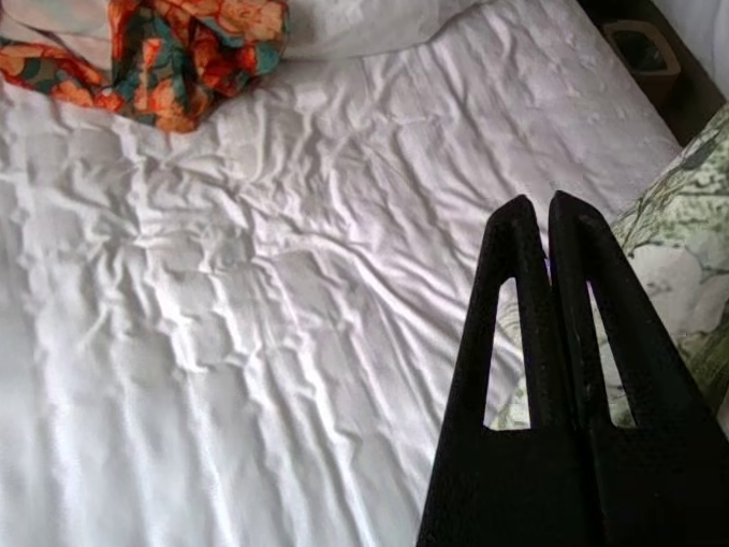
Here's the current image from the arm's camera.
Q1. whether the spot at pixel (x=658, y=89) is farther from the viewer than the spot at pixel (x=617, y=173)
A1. Yep.

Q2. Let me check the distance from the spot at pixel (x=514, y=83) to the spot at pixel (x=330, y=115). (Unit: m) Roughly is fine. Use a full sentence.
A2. The Euclidean distance from the spot at pixel (x=514, y=83) to the spot at pixel (x=330, y=115) measures 0.31 meters.

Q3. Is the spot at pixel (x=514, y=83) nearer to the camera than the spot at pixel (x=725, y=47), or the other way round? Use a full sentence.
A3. Of the two, the spot at pixel (x=725, y=47) and the spot at pixel (x=514, y=83), the one nearest the camera is the spot at pixel (x=514, y=83).

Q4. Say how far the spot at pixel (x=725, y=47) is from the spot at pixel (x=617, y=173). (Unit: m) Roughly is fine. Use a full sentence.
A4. The Euclidean distance from the spot at pixel (x=725, y=47) to the spot at pixel (x=617, y=173) measures 0.81 meters.

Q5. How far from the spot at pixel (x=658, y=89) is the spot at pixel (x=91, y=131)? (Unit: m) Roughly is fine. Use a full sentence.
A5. In the real scene, the spot at pixel (x=91, y=131) and the spot at pixel (x=658, y=89) are separated by 1.34 meters, point to point.

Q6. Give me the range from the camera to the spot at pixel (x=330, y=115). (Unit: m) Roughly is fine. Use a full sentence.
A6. The estimated depth of the spot at pixel (x=330, y=115) from the camera is 1.05 meters.

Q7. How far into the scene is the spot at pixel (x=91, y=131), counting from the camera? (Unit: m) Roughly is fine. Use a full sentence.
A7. The range from the camera to the spot at pixel (x=91, y=131) is 0.99 meters.

